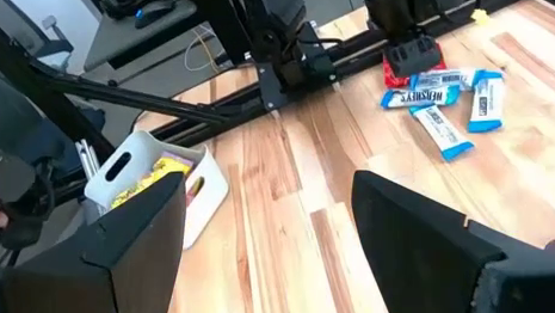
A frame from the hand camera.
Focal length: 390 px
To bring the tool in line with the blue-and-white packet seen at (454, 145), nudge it right.
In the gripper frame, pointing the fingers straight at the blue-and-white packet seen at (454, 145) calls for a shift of 23.6 centimeters to the right and 12.6 centimeters down.
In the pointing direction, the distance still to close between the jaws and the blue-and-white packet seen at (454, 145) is 30.7 centimeters.
